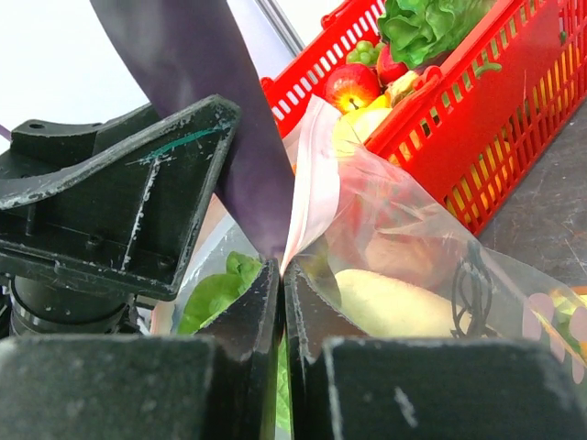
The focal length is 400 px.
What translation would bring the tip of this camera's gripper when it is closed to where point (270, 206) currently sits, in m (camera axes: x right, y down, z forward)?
(-0.006, -0.023, 0.021)

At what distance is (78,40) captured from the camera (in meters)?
0.721

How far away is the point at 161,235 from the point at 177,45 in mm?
75

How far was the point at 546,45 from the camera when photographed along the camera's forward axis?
0.430 metres

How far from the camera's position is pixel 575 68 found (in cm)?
48.7

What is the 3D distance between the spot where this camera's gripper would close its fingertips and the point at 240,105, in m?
0.065

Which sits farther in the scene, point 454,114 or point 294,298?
point 454,114

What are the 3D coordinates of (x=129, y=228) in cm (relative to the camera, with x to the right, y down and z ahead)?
(-6.8, 0.4, 16.3)

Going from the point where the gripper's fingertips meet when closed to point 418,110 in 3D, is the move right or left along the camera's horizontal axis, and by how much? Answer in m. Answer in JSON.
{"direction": "right", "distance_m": 0.111}

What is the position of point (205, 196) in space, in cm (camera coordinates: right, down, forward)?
(-3.5, -0.9, 15.9)

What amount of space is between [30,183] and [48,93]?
692 millimetres

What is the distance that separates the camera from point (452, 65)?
340 millimetres

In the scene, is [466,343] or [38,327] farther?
[38,327]

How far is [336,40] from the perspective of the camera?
616 mm

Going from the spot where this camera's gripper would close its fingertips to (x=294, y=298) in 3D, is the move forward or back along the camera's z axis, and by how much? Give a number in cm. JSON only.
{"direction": "back", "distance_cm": 4.7}

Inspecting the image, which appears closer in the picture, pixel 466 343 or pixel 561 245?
pixel 466 343

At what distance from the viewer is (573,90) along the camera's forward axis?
0.504 meters

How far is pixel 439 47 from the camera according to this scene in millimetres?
462

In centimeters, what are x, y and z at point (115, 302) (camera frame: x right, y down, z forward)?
(-9.2, 4.3, 20.1)

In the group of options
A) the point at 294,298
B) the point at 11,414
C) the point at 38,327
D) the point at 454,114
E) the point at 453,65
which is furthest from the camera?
the point at 454,114

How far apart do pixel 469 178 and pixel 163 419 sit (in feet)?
1.487

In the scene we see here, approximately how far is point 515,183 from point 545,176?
0.123ft

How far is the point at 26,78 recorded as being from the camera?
0.687 metres

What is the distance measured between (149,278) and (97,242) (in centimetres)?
2.5

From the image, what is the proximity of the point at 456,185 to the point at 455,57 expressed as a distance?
135 millimetres

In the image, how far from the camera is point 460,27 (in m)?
0.451

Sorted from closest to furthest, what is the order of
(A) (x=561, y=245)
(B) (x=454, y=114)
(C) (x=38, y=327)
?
(C) (x=38, y=327) → (B) (x=454, y=114) → (A) (x=561, y=245)
